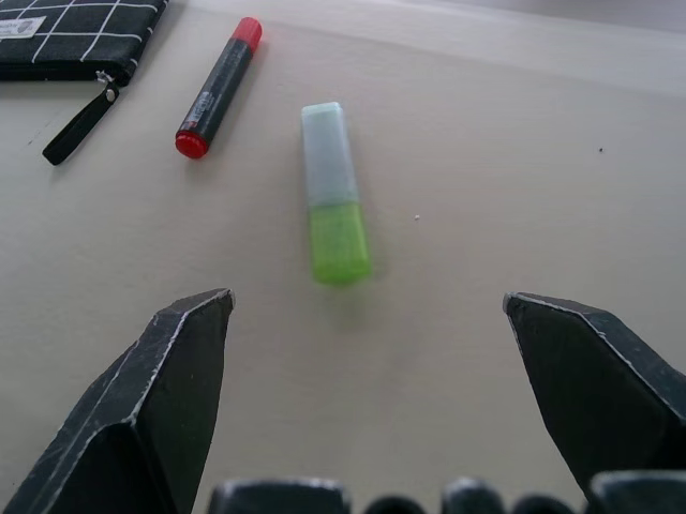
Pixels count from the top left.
Q1. How much more depth does the spot at pixel (222, 93) have than the spot at pixel (358, 288) in cm? Leave out the unit.
A1. 6.1

Q2. What's the length of the vector from the spot at pixel (374, 194) to the spot at pixel (537, 378) in cm? Leave out the unit.
A2. 12.8

Q3. Which is further into the scene, the spot at pixel (160, 330) or the spot at pixel (192, 169)?
A3. spot at pixel (192, 169)

Q4. What's the distance to the spot at pixel (374, 194) from the camera position in cm? Leave out the unit.
A4. 20.1

